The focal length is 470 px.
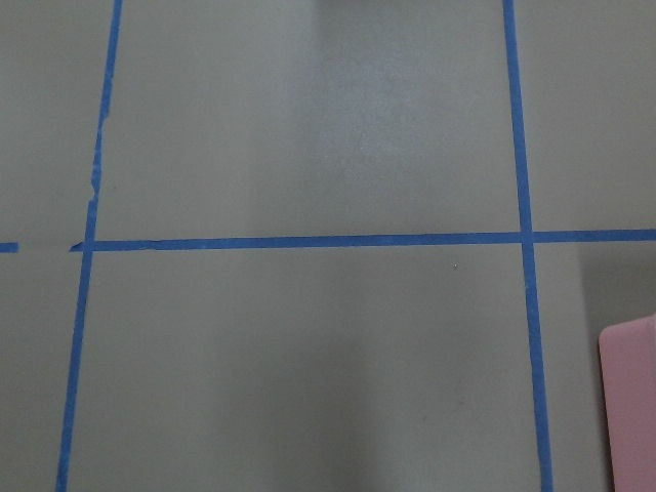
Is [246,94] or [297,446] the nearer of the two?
[297,446]

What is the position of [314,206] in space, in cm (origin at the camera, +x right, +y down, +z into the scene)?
(-1.4, -3.5, 43.8)

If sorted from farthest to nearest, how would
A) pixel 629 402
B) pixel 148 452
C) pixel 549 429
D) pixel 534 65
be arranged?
1. pixel 534 65
2. pixel 148 452
3. pixel 549 429
4. pixel 629 402

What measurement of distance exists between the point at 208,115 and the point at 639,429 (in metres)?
0.442

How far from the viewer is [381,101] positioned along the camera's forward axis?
45.3 cm

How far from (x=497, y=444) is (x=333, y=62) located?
375 mm

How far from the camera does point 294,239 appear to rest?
0.434 metres

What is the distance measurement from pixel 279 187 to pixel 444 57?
0.662 feet

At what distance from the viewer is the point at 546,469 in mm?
377

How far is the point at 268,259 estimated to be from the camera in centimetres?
43.2

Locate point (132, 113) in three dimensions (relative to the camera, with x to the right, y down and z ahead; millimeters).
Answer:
(-197, -132, 475)

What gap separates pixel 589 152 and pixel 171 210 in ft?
1.271

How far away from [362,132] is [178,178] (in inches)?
7.13

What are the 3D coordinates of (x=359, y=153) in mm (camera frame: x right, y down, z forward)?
(28, -86, 444)

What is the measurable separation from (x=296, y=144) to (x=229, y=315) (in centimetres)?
17.2

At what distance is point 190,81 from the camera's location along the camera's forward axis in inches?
18.75

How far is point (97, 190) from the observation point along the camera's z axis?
0.462 m

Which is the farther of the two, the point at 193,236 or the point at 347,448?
the point at 193,236

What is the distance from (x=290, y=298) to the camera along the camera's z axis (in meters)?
0.422

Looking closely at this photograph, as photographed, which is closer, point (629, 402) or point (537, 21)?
point (629, 402)

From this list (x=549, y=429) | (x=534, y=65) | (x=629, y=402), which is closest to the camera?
(x=629, y=402)

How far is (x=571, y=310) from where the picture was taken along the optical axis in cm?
39.9

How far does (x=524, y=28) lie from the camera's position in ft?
1.491
